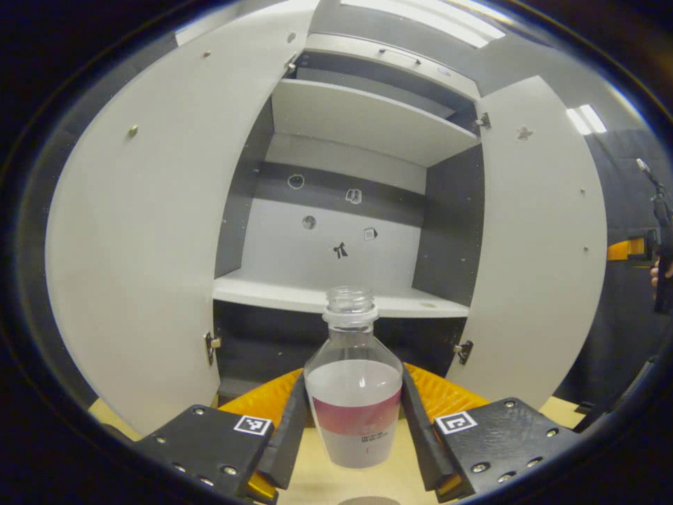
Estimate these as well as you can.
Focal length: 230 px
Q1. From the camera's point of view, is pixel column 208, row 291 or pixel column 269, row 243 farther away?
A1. pixel column 269, row 243

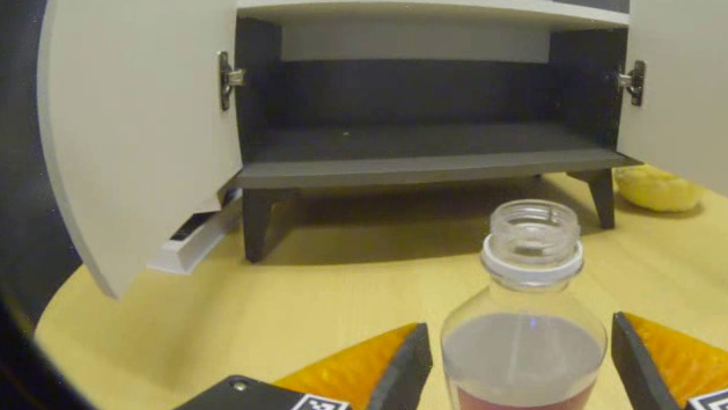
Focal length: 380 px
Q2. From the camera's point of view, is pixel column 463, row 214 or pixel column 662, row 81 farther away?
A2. pixel column 463, row 214

